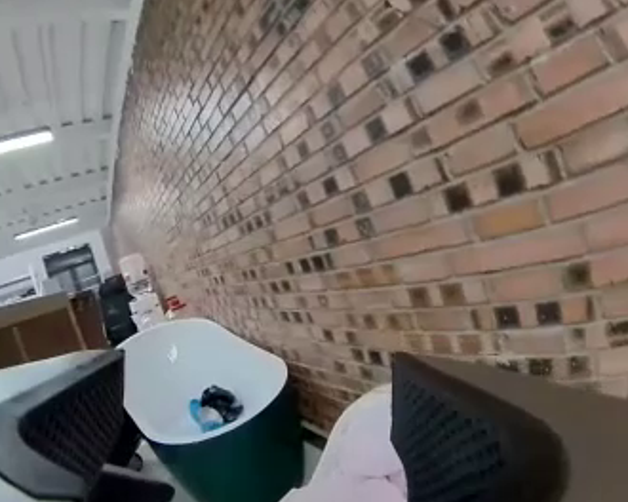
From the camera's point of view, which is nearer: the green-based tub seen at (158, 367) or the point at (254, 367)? point at (254, 367)
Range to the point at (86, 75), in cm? 174.5
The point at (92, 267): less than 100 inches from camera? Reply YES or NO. NO
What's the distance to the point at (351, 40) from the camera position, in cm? 51.8
